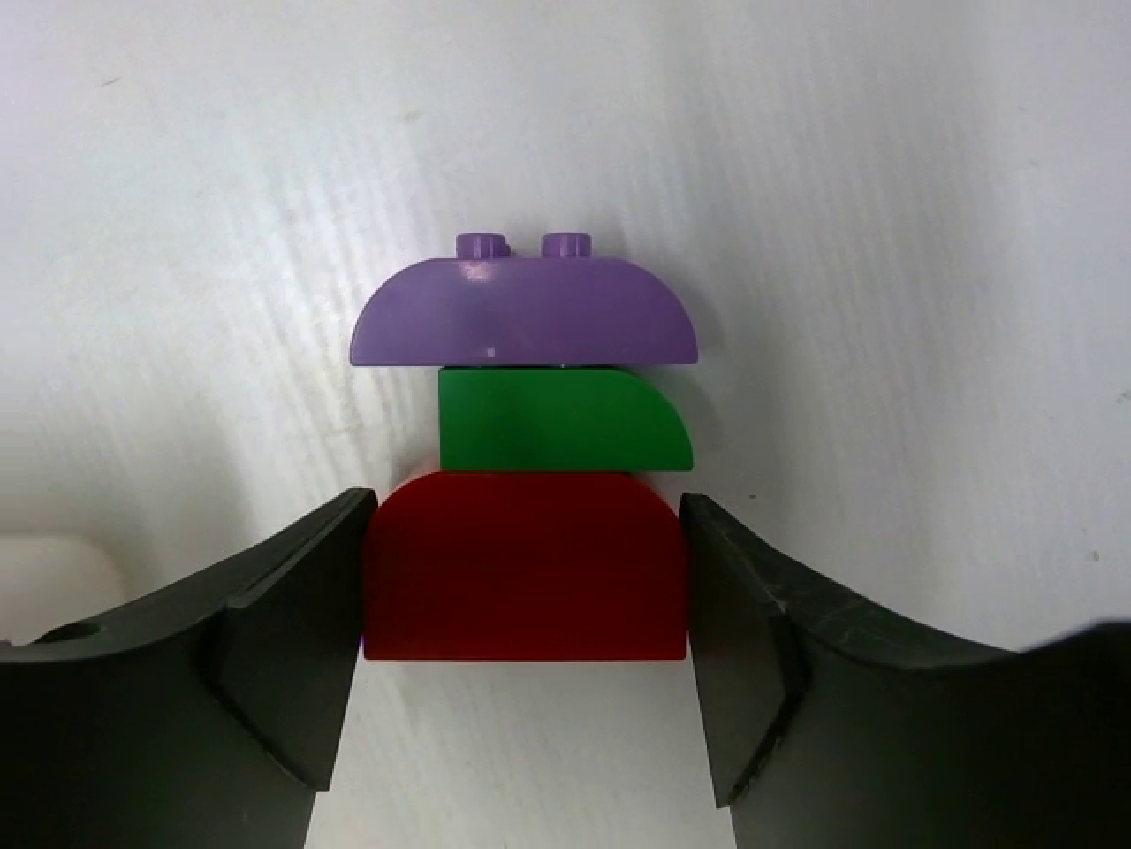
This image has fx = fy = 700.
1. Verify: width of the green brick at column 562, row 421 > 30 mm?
nope
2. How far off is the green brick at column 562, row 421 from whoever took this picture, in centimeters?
Approximately 12.9 cm.
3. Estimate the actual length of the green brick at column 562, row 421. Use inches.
Probably 1.8 in.
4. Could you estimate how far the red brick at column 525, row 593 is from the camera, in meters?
I'd say 0.133 m.
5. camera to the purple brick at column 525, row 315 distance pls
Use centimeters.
Roughly 12.6 cm from the viewpoint.
